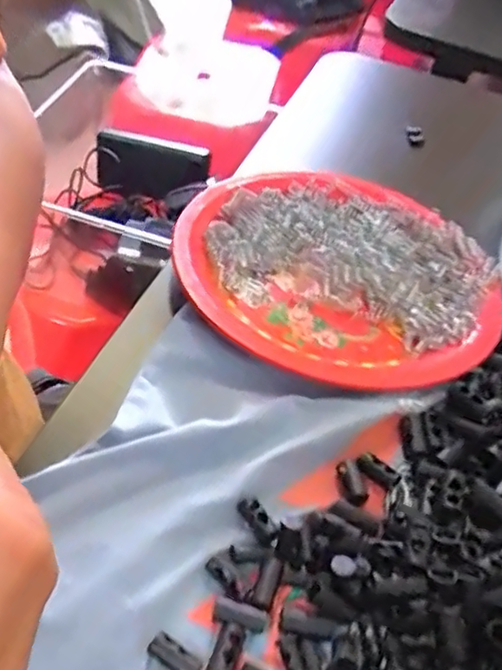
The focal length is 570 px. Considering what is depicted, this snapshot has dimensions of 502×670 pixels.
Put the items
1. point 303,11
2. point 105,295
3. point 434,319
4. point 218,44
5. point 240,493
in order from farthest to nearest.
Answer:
point 218,44 → point 303,11 → point 105,295 → point 434,319 → point 240,493

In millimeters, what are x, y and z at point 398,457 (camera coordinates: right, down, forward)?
(62, 54, 248)

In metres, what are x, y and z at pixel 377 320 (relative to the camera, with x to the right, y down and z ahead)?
(0.062, -0.004, 0.306)

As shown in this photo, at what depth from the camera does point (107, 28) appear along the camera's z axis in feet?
7.16

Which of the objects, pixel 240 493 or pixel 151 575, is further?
pixel 240 493

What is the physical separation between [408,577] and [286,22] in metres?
1.50

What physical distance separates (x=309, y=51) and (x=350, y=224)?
1.05 m

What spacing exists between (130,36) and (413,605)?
232.8cm

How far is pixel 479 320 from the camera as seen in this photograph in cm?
30.2

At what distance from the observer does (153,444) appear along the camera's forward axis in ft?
0.72

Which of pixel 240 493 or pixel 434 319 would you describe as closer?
pixel 240 493

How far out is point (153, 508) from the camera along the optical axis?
206 mm

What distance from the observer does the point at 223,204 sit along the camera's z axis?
33.0 centimetres

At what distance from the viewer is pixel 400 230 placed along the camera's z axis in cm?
35.2

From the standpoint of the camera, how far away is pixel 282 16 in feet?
4.91

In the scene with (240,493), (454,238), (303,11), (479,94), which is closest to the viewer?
(240,493)

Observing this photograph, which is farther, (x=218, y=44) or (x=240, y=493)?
(x=218, y=44)

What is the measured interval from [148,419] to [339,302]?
12.7 cm

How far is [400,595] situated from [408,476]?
0.06 metres

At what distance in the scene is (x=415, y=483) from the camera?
9.36 inches

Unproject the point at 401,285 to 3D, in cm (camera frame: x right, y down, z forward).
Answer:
(7.6, -2.1, 31.8)

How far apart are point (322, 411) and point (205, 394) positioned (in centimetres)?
5.1

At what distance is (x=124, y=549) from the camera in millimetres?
192
